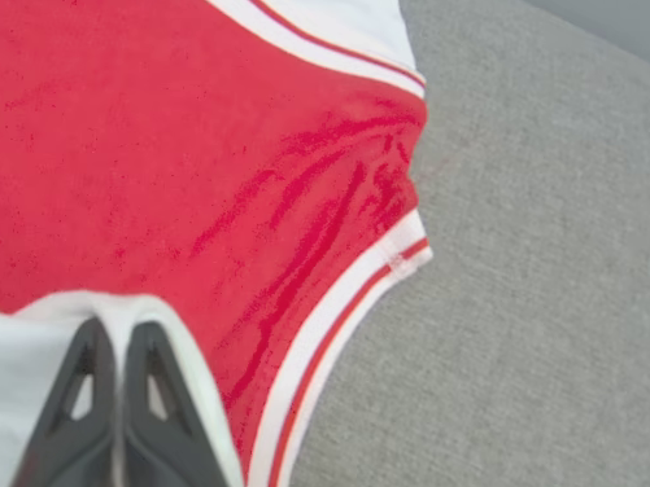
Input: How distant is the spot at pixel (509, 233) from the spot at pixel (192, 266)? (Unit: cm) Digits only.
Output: 12.7
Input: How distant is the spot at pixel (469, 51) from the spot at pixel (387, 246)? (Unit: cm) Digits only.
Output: 11.5
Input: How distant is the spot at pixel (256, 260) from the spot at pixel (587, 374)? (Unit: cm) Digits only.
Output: 13.1
